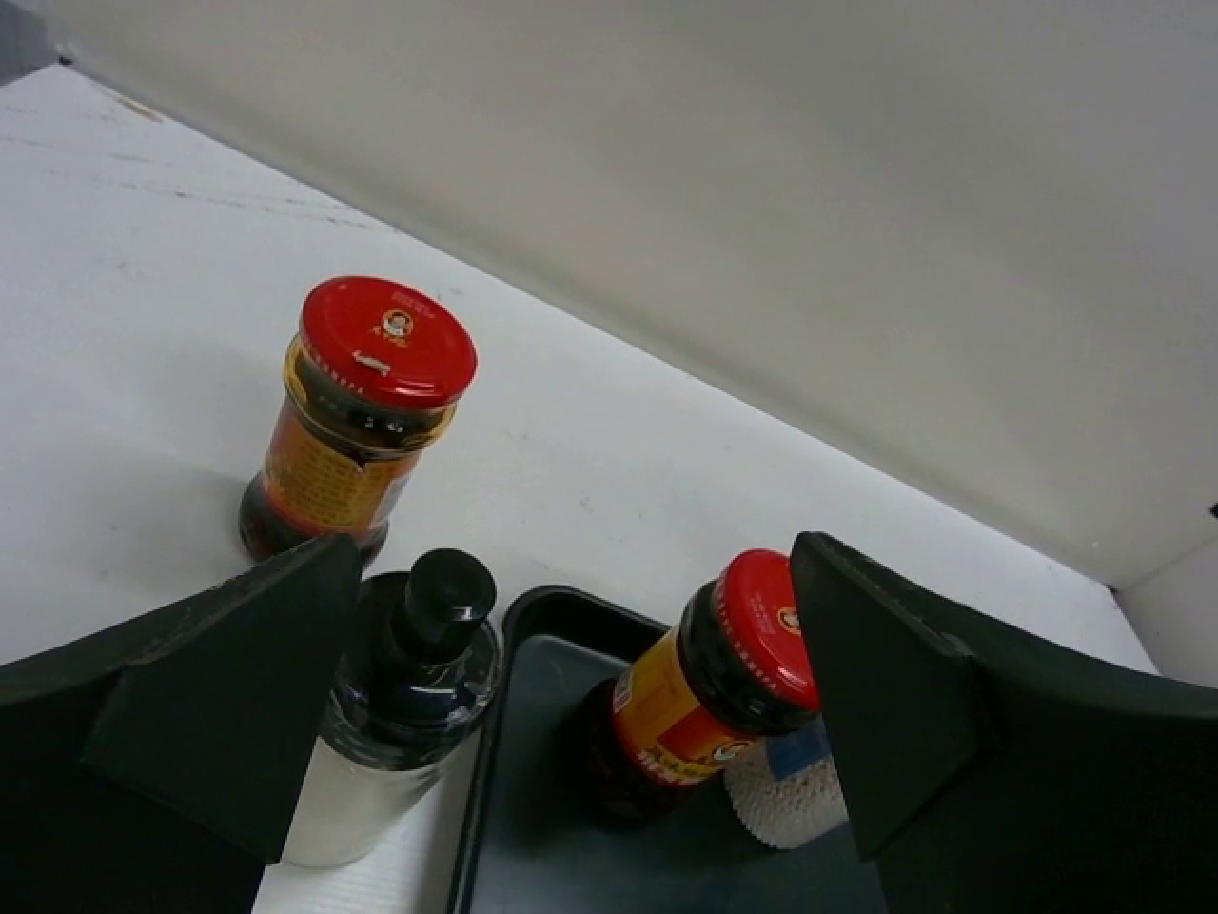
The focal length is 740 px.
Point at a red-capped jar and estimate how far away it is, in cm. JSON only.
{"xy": [726, 680], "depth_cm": 27.1}
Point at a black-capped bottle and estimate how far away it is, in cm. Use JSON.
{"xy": [415, 676], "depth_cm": 20.8}
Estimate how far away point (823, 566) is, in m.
0.130
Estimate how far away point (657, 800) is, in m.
0.325
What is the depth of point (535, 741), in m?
0.346
